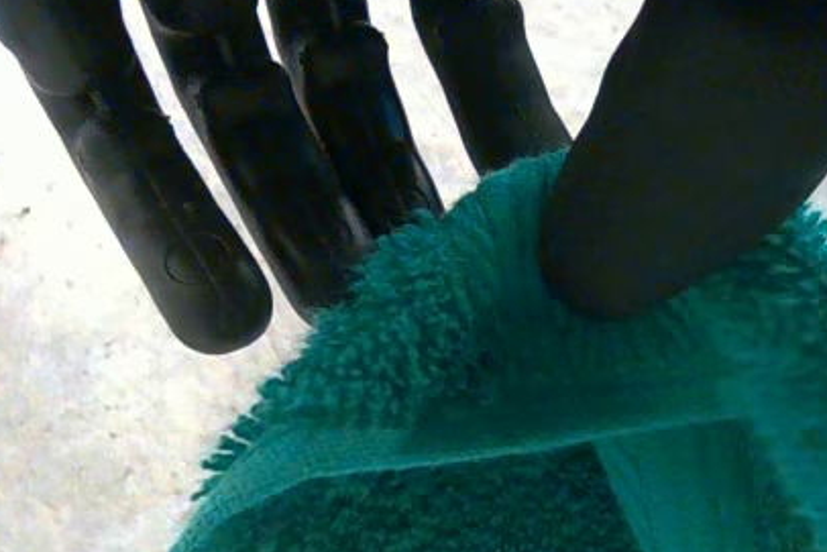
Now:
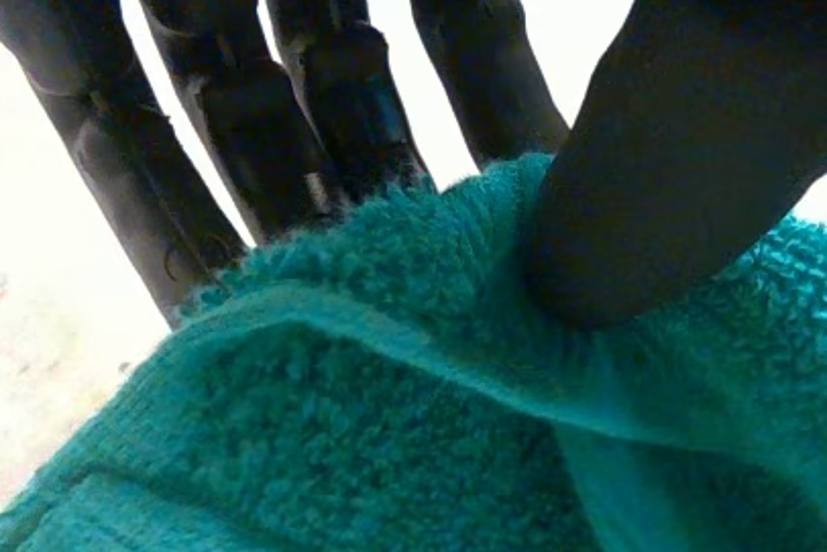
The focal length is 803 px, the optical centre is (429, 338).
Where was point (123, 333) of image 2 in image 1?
out of view
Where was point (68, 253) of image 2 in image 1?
out of view
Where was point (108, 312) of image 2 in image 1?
out of view
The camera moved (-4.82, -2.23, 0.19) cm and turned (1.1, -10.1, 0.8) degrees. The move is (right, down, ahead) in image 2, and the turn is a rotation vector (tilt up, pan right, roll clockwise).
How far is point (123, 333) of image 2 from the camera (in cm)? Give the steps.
Same point in image 1: out of view, so can't triangulate
Estimated depth ~ 70.8 cm
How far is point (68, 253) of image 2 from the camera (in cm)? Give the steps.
Same point in image 1: out of view, so can't triangulate
Estimated depth ~ 73.4 cm
